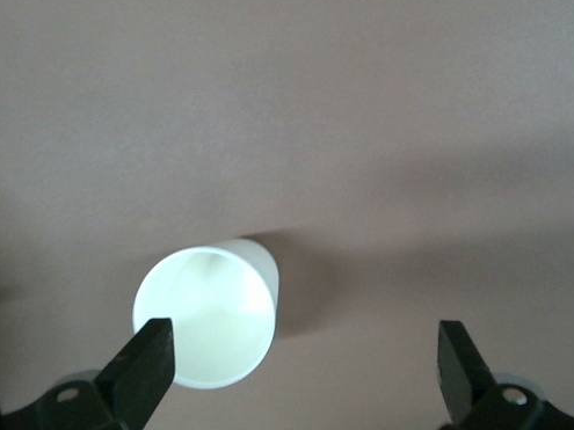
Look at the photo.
In this image, the white cup sits on the gripper's left.
Depth-wise, along the approach, the white cup lies in front of the fingers by 155 millimetres.
